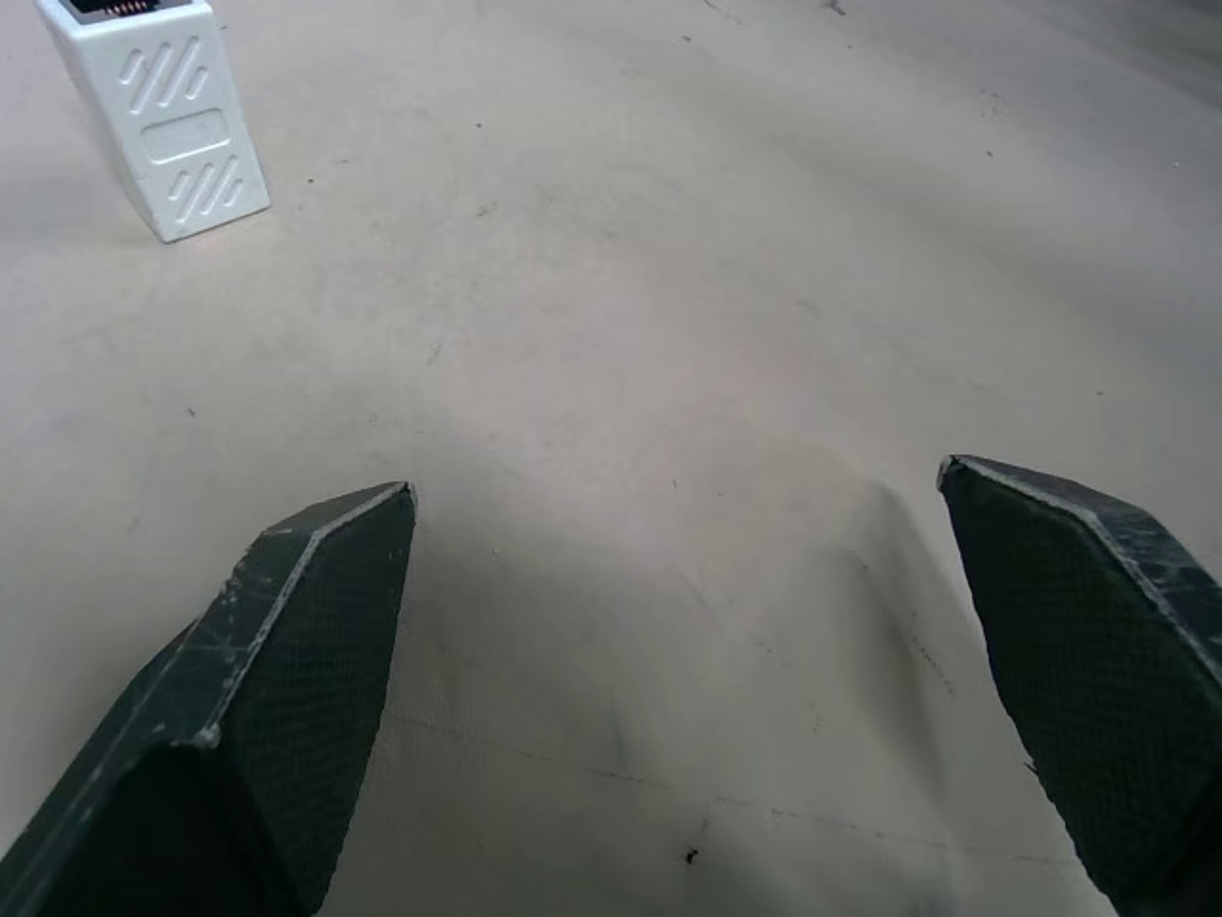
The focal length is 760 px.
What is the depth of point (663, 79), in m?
0.18
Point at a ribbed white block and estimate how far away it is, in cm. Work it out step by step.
Location: (157, 109)
Opposite edges: (106, 126), (230, 66)
Span in pixels = sqrt((230 - 106)^2 + (126 - 66)^2) = 138 px
True span ≈ 2.1 cm
Distance from the camera = focal length * true span / span in pixels = 760 * 2.1 / 138 = 11.6 cm
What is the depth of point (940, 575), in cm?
10.9
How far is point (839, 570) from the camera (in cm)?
10.9
